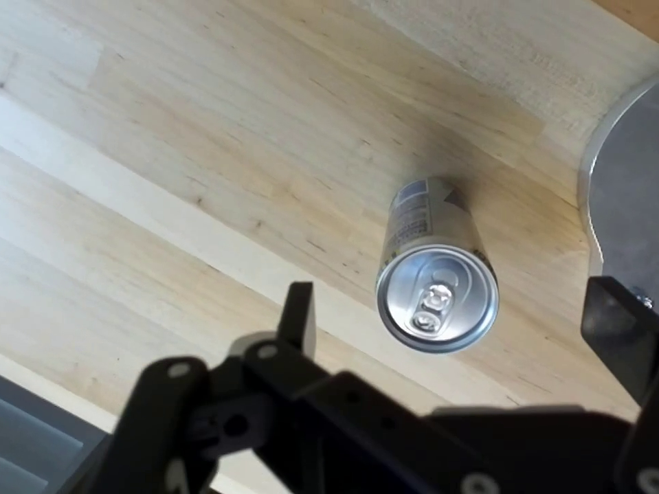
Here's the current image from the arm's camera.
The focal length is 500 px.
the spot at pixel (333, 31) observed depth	12 inches
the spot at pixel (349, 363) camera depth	15 inches
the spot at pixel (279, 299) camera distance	15 inches
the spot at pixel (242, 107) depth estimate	13 inches
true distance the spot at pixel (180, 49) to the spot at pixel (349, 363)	10 inches
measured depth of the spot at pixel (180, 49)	13 inches
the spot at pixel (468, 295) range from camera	8 inches
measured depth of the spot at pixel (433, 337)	9 inches
